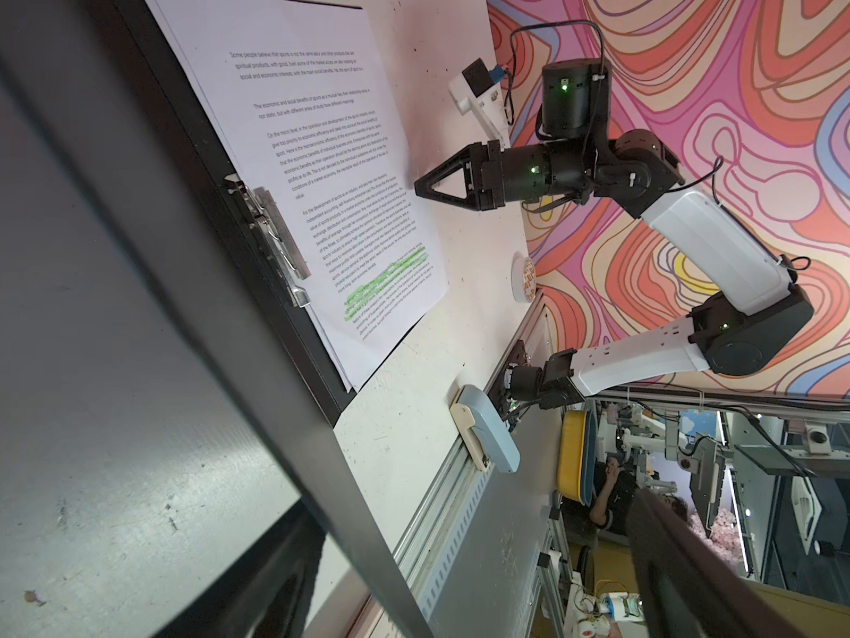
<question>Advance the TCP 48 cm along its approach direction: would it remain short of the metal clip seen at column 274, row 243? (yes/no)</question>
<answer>No</answer>
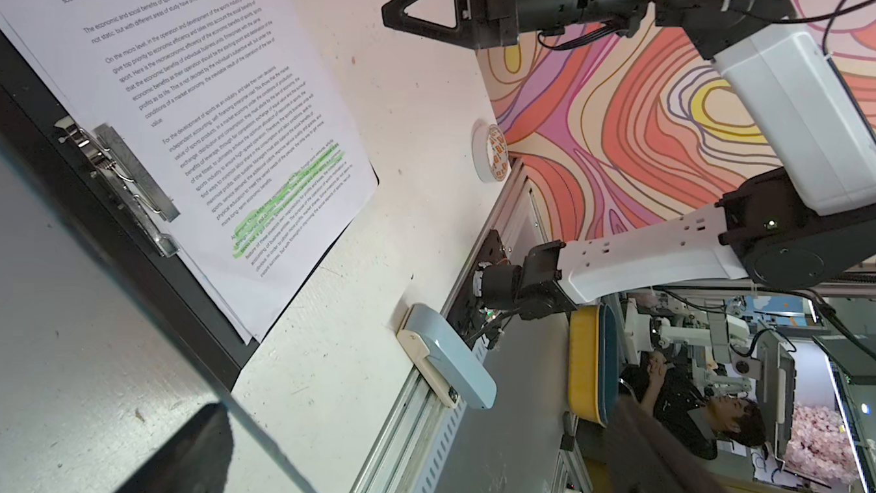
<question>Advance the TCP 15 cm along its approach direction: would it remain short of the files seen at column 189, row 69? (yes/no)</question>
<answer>Yes</answer>
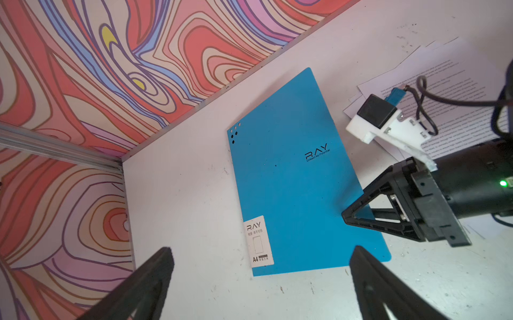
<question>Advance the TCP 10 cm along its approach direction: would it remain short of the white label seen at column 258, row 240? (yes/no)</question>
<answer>Yes</answer>
